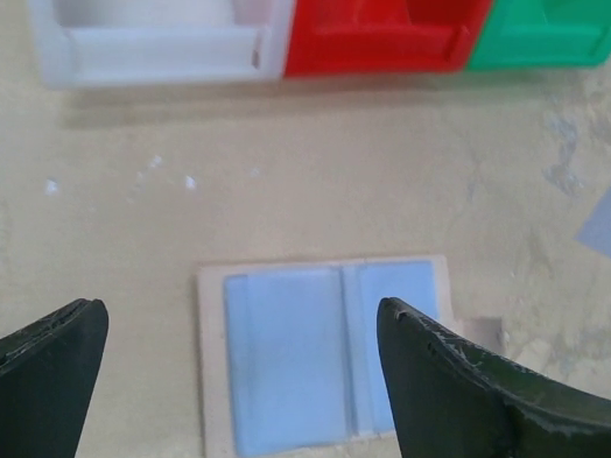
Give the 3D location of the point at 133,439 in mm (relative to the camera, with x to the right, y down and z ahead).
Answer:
(-87, 106, 245)

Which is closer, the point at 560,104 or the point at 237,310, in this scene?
the point at 237,310

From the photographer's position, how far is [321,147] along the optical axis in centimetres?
30.5

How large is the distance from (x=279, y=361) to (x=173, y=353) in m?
0.059

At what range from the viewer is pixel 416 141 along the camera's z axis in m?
0.332

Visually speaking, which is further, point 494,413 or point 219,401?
point 219,401

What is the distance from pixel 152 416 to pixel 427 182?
216 millimetres

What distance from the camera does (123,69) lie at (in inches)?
9.07

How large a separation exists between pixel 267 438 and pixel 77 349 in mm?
176

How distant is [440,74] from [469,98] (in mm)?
27

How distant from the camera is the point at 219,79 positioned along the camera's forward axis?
254 mm

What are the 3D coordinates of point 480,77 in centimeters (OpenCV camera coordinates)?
(12.2, -10.6, 35.9)

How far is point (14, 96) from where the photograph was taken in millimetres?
242

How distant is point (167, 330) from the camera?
25.7cm

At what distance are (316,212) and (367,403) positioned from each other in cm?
11.5

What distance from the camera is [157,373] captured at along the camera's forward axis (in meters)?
0.253

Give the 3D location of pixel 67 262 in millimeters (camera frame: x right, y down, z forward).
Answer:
(-120, 17, 242)

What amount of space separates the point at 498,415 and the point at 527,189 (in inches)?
12.51

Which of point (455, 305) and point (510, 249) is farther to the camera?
point (510, 249)

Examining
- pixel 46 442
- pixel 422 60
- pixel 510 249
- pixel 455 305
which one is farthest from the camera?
pixel 510 249

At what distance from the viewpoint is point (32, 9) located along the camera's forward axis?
19.7 centimetres

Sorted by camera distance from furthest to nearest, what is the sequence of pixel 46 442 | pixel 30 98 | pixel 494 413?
pixel 30 98
pixel 46 442
pixel 494 413

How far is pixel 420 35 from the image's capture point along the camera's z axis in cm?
28.5
